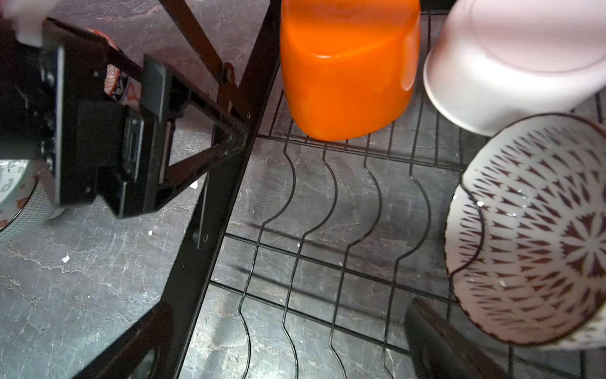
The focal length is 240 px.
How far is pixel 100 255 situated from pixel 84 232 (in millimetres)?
35

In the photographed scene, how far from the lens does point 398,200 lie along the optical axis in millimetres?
216

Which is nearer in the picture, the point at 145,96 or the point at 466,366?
the point at 466,366

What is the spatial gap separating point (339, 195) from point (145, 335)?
17.3cm

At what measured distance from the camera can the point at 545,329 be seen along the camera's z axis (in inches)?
5.50

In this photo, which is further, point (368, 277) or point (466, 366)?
point (368, 277)

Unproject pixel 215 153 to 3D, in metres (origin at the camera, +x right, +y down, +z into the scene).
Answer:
(-0.054, -0.021, 0.147)

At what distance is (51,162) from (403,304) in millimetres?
231

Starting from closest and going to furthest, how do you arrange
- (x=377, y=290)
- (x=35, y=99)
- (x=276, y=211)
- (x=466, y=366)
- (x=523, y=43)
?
(x=466, y=366) → (x=35, y=99) → (x=523, y=43) → (x=377, y=290) → (x=276, y=211)

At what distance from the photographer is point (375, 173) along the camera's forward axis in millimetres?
225

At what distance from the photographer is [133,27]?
330 millimetres

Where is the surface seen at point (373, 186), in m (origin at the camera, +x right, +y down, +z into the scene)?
(0.062, -0.003, 0.223)

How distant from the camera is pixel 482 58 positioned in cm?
15.5

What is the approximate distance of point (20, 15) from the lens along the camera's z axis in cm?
8.3

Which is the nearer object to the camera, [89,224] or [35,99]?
[35,99]

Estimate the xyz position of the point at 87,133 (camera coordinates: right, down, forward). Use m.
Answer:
(-0.086, -0.021, 0.089)

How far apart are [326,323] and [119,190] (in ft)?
0.561

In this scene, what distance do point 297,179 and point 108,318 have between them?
0.219m

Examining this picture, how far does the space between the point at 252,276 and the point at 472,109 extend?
0.211 m

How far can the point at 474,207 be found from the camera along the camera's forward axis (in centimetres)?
18.7

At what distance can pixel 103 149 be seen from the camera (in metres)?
0.096

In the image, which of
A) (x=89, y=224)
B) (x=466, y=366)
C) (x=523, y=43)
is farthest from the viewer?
(x=89, y=224)

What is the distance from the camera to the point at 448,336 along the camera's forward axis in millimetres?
75
